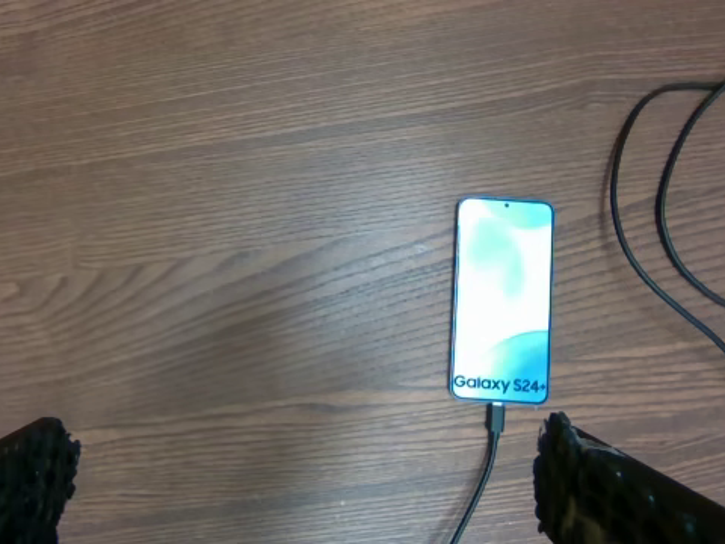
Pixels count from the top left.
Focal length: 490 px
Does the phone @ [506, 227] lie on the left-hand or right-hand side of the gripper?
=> right
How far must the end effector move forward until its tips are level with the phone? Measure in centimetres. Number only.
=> 29.2
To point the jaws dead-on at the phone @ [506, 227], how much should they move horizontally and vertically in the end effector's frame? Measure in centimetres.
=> 15.4 right / 6.6 down
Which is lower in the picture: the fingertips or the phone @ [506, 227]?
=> the fingertips
